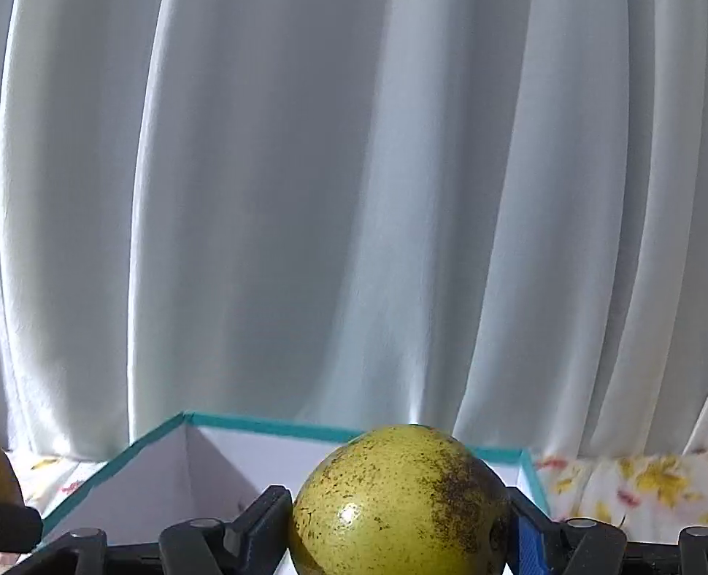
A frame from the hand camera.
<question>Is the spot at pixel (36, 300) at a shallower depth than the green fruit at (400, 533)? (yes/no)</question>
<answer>no</answer>
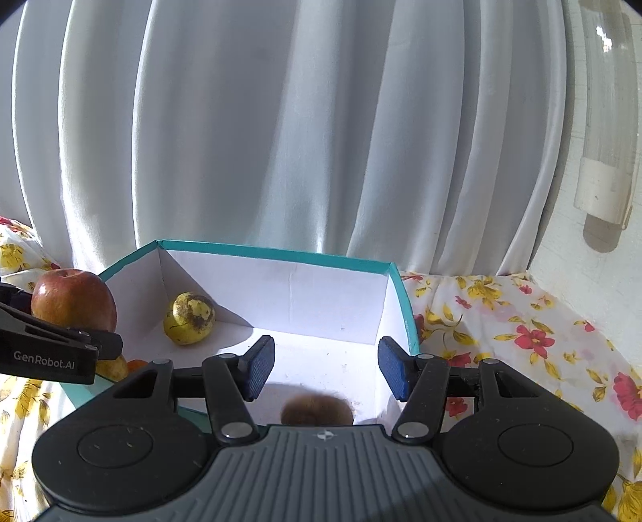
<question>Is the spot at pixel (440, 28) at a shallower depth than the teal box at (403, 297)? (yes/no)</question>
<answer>no</answer>
